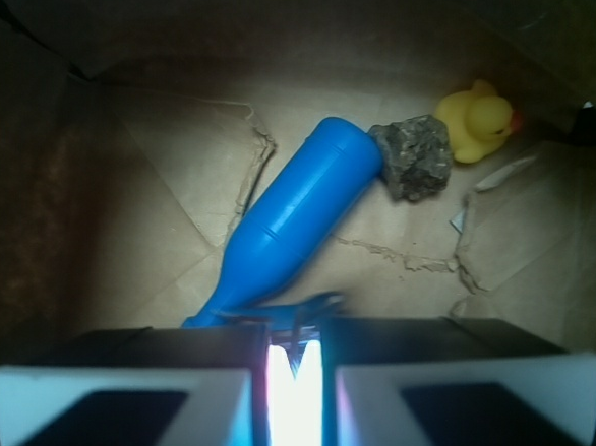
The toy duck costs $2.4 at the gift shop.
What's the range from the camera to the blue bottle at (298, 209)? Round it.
13 cm
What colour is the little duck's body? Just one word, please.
Yellow
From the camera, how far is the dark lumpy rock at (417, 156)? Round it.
13 cm
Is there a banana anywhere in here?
No, there isn't.
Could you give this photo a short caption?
Bottle, rock and toy duck
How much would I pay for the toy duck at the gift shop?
$2.4
